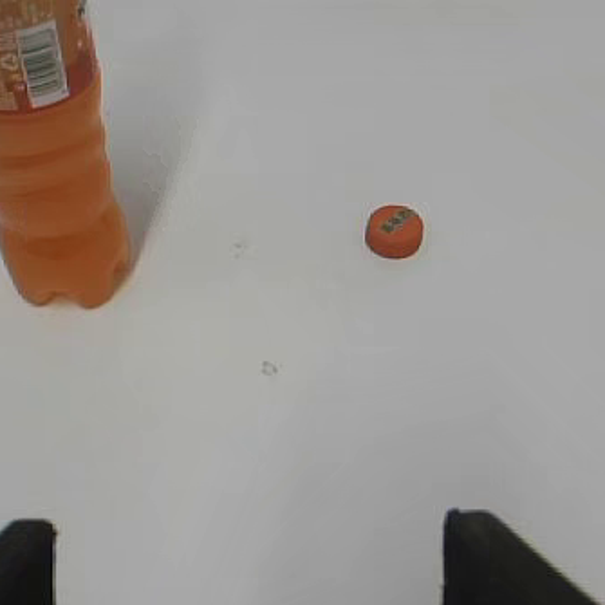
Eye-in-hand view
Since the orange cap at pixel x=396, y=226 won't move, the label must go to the right in the image to meet it.
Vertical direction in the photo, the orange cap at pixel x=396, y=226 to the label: up.
